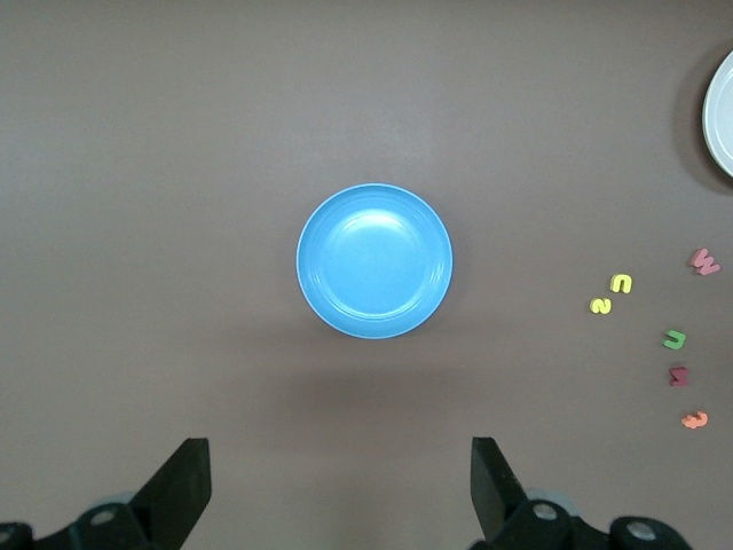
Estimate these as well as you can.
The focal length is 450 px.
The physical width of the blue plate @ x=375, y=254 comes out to 19.6 centimetres.
